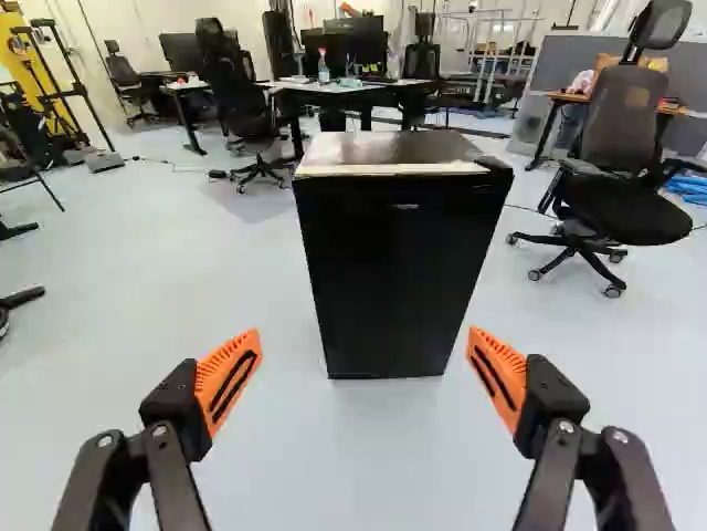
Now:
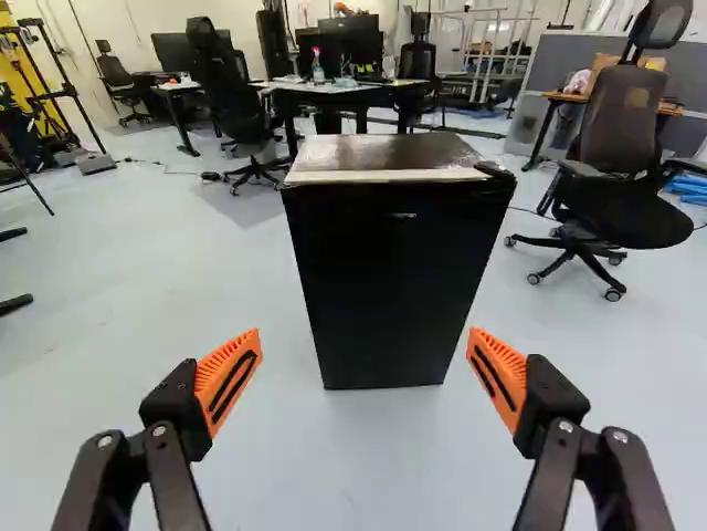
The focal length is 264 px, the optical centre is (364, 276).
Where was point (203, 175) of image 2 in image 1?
[210, 173]
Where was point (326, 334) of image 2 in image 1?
[331, 323]
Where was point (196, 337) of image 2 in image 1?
[204, 329]
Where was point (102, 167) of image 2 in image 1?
[110, 165]
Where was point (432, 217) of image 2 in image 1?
[434, 208]
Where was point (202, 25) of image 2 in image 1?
[211, 26]
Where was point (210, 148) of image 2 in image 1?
[217, 147]
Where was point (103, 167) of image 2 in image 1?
[111, 165]
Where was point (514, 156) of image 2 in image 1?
[517, 156]
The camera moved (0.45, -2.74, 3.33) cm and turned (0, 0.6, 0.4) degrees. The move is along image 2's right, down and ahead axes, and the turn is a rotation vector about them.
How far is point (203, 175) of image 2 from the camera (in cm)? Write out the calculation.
In image 1: (210, 173)
Lens distortion: small
With the camera's turn undone = (210, 173) rotated by (0, -0.6, -0.4) degrees = (206, 173)
Shift in x = 206 - 203 = 3 px, too small to triangulate
Estimated depth ≈ 282.8 cm
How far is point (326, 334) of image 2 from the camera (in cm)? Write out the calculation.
In image 1: (331, 323)
Lens distortion: small
With the camera's turn undone = (331, 323) rotated by (0, -0.6, -0.4) degrees = (329, 323)
Shift in y = 323 - 334 = -11 px
Pixels from centre = 323 - 276 = 47 px
Depth = (focal length × move down - pixels from centre × move ahead) / shift = (264 × (-2.74) - 47 × 3.33) / (-11) = (-723.36 - 156.51) / (-11) = -879.87 / (-11) = 80.0 cm
